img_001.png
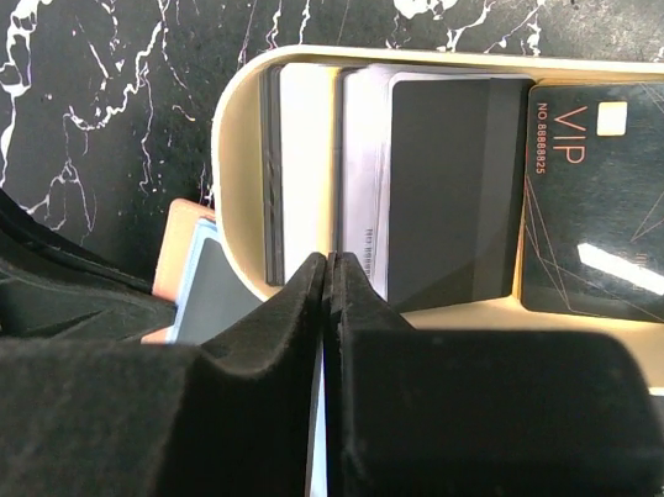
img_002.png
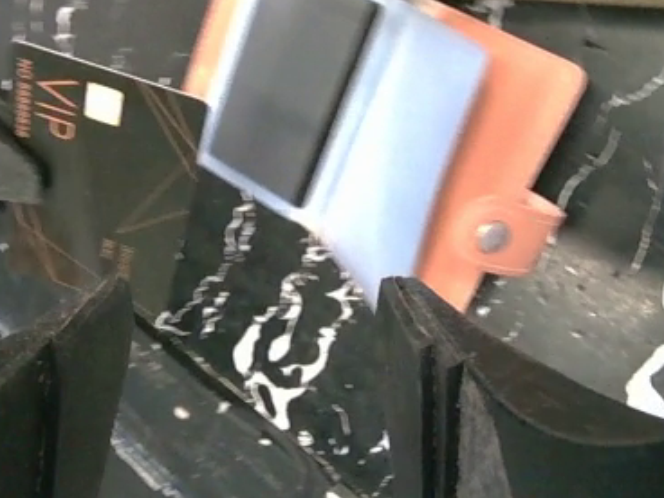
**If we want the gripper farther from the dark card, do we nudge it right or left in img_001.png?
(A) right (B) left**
B

